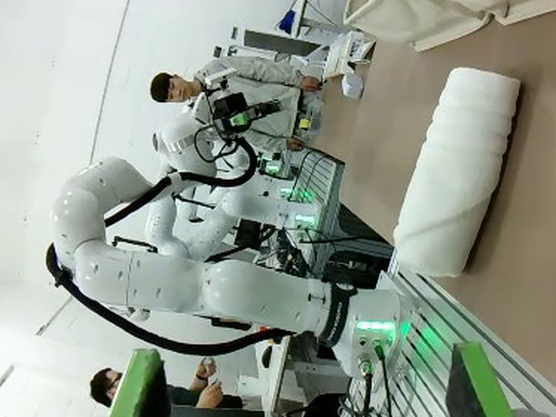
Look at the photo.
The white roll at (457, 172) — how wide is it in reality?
8 centimeters
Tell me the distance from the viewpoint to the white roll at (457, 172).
51 centimeters
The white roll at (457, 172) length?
21 centimeters
